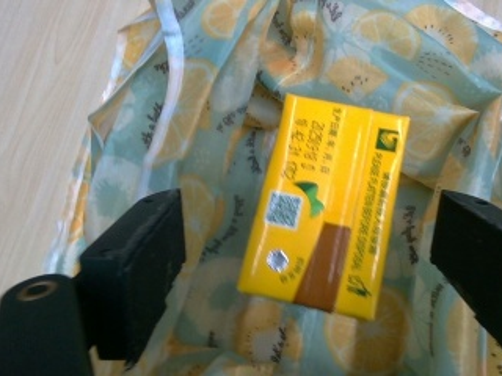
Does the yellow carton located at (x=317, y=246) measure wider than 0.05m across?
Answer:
No.
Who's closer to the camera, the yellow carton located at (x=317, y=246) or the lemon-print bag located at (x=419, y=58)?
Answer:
The yellow carton is closer to the camera.
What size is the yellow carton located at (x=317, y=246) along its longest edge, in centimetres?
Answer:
6.1cm.
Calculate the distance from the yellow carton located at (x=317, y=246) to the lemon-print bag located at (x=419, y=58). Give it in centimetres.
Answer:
approx 12.2cm
